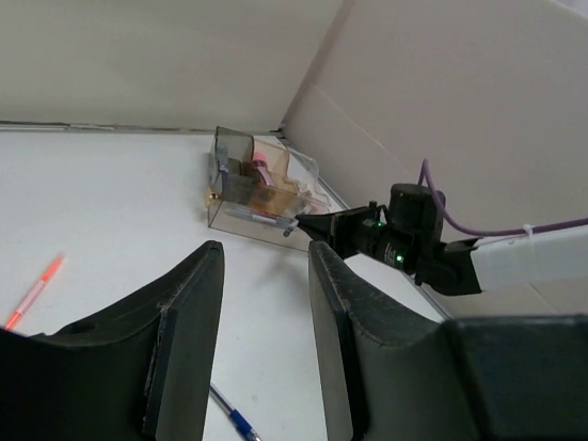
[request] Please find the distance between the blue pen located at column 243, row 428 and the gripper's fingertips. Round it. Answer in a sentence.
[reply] The gap between the jaw tips and the blue pen located at column 243, row 428 is about 40 cm.
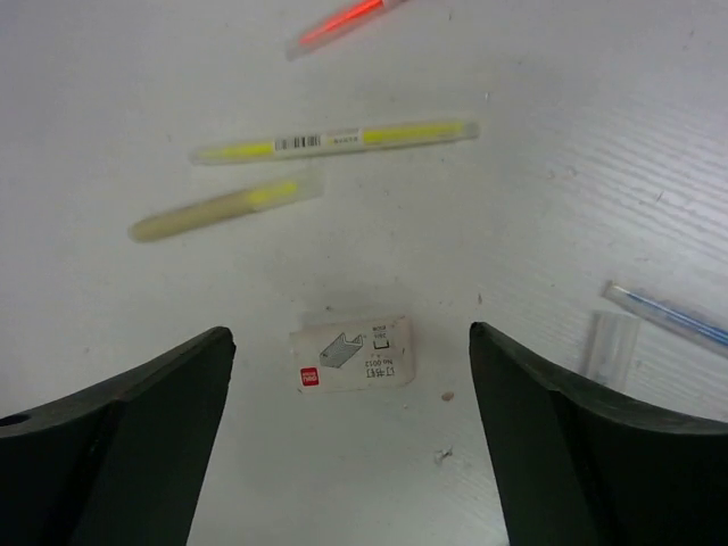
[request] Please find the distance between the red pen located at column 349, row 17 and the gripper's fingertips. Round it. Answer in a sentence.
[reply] The gap between the jaw tips and the red pen located at column 349, row 17 is about 16 cm.
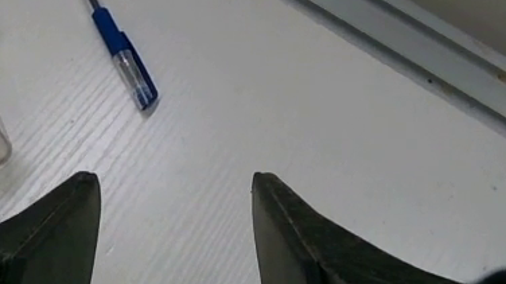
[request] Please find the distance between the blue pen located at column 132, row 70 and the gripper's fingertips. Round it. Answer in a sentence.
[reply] The gap between the jaw tips and the blue pen located at column 132, row 70 is about 15 cm.
